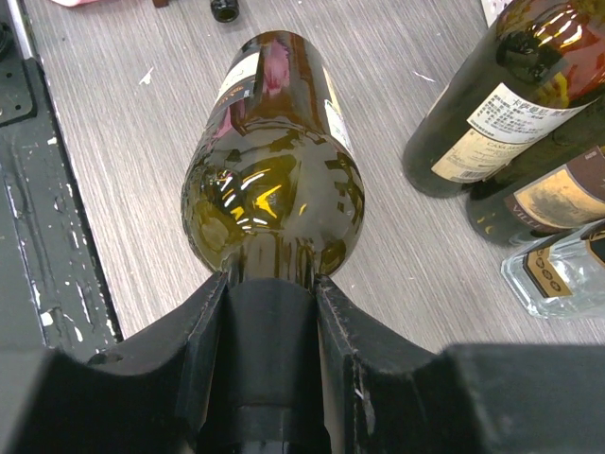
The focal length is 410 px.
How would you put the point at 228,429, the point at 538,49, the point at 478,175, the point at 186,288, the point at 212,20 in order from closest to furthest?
the point at 228,429 → the point at 538,49 → the point at 478,175 → the point at 186,288 → the point at 212,20

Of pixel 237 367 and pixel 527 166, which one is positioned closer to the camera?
pixel 237 367

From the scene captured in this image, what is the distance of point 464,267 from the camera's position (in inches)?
15.62

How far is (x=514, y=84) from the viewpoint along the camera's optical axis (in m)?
0.24

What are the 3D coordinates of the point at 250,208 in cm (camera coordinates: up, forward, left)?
(0.6, 14.3, 1.8)

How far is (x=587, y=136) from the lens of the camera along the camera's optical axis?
0.25m

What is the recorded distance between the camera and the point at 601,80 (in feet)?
0.75

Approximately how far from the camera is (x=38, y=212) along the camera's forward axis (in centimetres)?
38.3

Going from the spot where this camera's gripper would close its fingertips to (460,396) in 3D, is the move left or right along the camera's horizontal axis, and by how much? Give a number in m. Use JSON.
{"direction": "right", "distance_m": 0.027}

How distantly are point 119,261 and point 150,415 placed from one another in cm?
35.5

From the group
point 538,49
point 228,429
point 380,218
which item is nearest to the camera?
point 228,429

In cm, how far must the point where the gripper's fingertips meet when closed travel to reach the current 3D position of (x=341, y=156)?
5.7

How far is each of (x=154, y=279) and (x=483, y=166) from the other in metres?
0.30

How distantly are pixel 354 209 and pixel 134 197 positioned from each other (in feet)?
0.98

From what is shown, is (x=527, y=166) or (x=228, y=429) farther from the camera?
(x=527, y=166)

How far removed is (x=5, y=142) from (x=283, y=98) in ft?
1.21

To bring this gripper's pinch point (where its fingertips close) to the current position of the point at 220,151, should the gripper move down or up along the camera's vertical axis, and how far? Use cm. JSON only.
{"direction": "up", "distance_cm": 4.9}

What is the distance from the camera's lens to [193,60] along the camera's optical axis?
0.43 metres

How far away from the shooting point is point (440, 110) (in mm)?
317

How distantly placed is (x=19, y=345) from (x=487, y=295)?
17.09 inches

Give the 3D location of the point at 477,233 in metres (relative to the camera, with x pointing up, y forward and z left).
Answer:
(-0.006, 0.401, -0.167)

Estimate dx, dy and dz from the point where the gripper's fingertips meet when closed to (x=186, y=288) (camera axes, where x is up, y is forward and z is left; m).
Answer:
(-0.038, 0.228, 0.096)

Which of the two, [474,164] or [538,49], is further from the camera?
[474,164]

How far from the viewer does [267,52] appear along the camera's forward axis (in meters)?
0.22

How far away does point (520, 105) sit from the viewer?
0.25 meters

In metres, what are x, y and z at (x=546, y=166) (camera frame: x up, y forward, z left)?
(0.041, 0.286, -0.165)

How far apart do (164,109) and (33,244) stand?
185 mm
